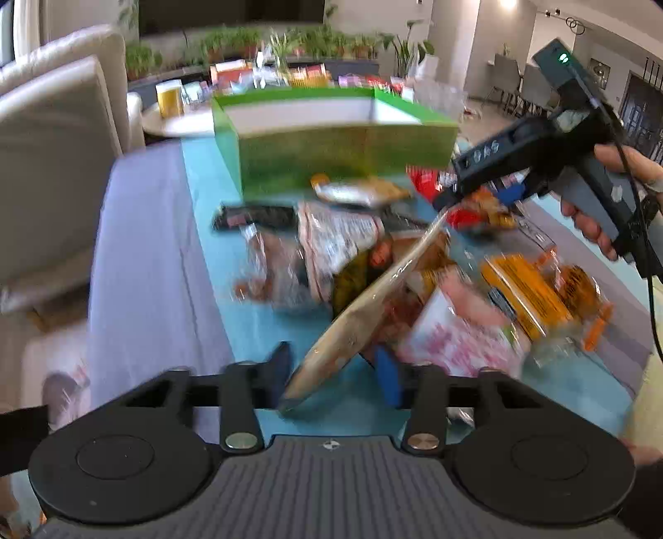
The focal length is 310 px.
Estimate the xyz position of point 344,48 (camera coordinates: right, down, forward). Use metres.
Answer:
(0.121, -2.036, 2.209)

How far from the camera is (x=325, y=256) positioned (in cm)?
19.7

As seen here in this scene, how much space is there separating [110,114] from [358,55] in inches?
104.62

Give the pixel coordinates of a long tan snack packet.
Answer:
(373,303)

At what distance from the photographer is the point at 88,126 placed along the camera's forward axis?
1.216 ft

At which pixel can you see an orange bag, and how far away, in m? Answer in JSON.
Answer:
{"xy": [535, 290], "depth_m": 0.179}

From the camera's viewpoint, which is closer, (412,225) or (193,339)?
(193,339)

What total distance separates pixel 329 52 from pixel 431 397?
2903 mm

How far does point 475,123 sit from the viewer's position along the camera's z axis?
102.46 inches

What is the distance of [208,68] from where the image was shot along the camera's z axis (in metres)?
1.786

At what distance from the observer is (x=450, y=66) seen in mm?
3230

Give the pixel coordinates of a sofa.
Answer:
[54, 145]

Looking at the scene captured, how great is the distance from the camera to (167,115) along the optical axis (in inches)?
31.08

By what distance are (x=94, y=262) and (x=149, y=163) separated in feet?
0.645

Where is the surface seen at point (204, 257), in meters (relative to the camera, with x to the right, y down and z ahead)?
(-0.097, -0.016, 0.227)

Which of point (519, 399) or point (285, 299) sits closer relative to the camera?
point (519, 399)

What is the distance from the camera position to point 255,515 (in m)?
0.039

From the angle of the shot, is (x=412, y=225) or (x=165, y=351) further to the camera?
(x=412, y=225)

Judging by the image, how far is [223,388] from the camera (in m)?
0.082

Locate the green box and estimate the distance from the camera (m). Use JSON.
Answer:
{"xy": [344, 158], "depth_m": 0.309}

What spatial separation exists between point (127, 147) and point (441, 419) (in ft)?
2.662
